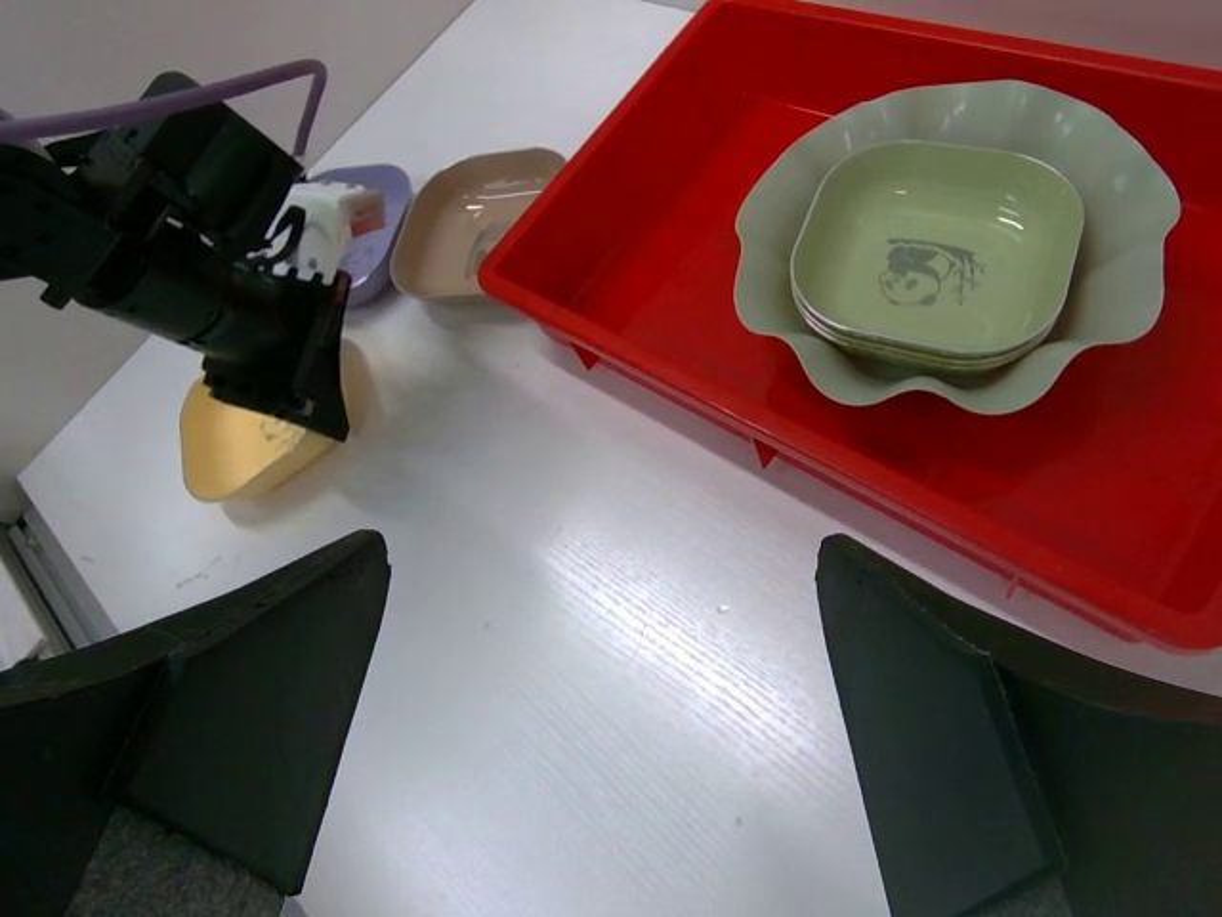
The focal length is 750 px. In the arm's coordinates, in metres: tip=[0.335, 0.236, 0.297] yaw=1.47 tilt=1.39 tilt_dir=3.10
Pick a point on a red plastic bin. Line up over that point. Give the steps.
Red plastic bin: at (802, 444)
Where the gripper would land: (787, 747)
Error right in the picture ≈ 0.031 m
Error up in the picture ≈ 0.126 m
Picture right, in the arm's axes = (cos(yaw), sin(yaw)) = (cos(1.47), sin(1.47)) = (0.101, 0.995)
Picture up, in the arm's axes = (-sin(yaw), cos(yaw)) = (-0.995, 0.101)
Move = error right · picture right + error up · picture up = 0.031 · (0.101, 0.995) + 0.126 · (-0.995, 0.101) = (-0.122, 0.044) m
Target = tip + move = (0.335, 0.236) + (-0.122, 0.044) = (0.213, 0.280) m
Distance to move = √((-0.122)² + 0.044²) = 0.130 m
Lined up already (within 0.02 m)? 0.130 ≥ 0.02, so no
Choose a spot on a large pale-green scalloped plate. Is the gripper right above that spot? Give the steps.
Large pale-green scalloped plate: at (1131, 191)
Where the gripper would land: (787, 747)
Error right in the picture ≈ 0.211 m
Error up in the picture ≈ 0.252 m
Picture right, in the arm's axes = (cos(yaw), sin(yaw)) = (cos(1.47), sin(1.47)) = (0.101, 0.995)
Picture up, in the arm's axes = (-sin(yaw), cos(yaw)) = (-0.995, 0.101)
Move = error right · picture right + error up · picture up = 0.211 · (0.101, 0.995) + 0.252 · (-0.995, 0.101) = (-0.229, 0.235) m
Target = tip + move = (0.335, 0.236) + (-0.229, 0.235) = (0.106, 0.471) m
Distance to move = √((-0.229)² + 0.235²) = 0.328 m
Lined up (within 0.02 m)? 0.328 ≥ 0.02, so no
